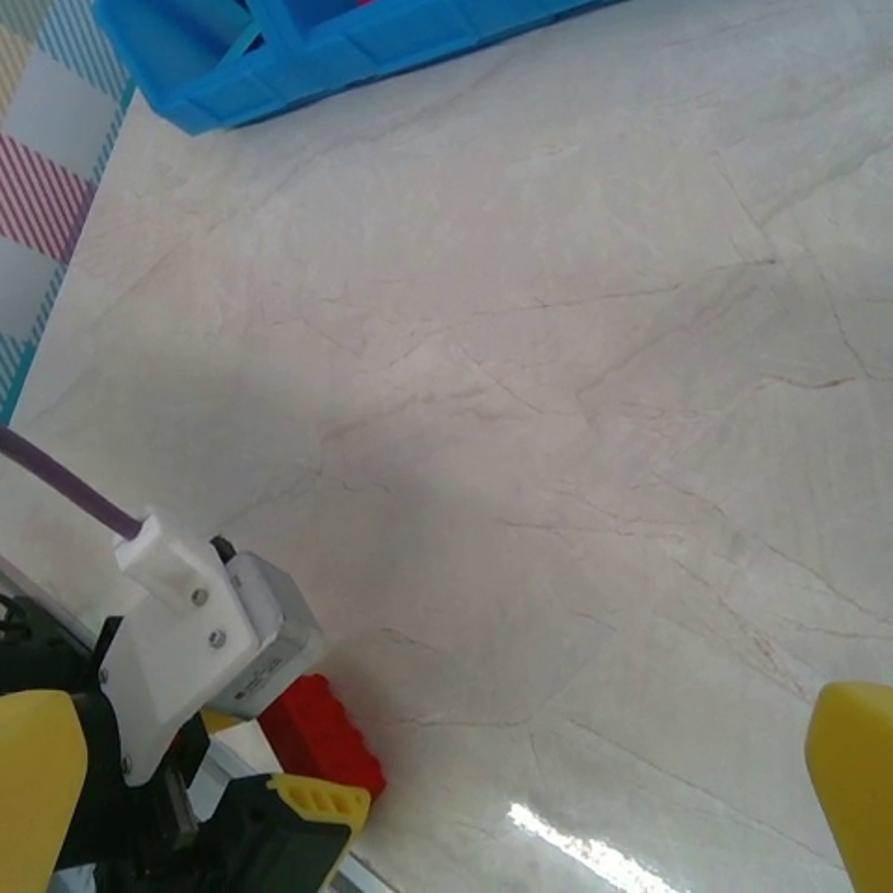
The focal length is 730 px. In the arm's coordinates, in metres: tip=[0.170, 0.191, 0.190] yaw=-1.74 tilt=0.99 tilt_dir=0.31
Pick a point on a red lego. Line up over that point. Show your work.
Red lego: at (313, 735)
Going straight down, the gripper lands at: (776, 726)
Offset right in the picture: about -0.182 m
Offset up in the picture: about -0.001 m
Picture right, in the arm's axes = (cos(yaw), sin(yaw)) = (cos(-1.74), sin(-1.74)) = (-0.168, -0.986)
Picture up, in the arm's axes = (-sin(yaw), cos(yaw)) = (0.986, -0.168)
Move = offset right * picture right + offset up * picture up = -0.182 * (-0.168, -0.986) + (-0.001) * (0.986, -0.168) = (0.030, 0.180) m
New position = tip + move = (0.170, 0.191) + (0.030, 0.180) = (0.200, 0.371) m
Distance to move = sqrt(0.030^2 + 0.180^2) = 0.182 m
Lined up to begin with (within 0.02 m)? 0.182 >= 0.02, so no
